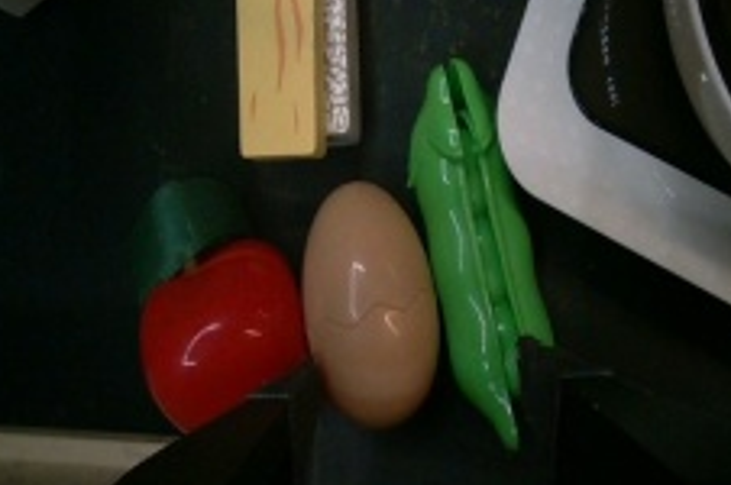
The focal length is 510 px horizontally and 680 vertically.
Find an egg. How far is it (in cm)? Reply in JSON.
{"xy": [373, 302], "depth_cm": 14.6}
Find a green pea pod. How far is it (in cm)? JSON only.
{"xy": [480, 250], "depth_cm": 16.0}
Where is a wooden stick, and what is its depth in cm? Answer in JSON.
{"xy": [295, 11], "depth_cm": 16.1}
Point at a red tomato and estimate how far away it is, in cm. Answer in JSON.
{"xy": [218, 337], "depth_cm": 15.8}
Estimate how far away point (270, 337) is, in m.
0.160
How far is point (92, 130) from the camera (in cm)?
21.3
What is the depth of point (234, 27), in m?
0.200
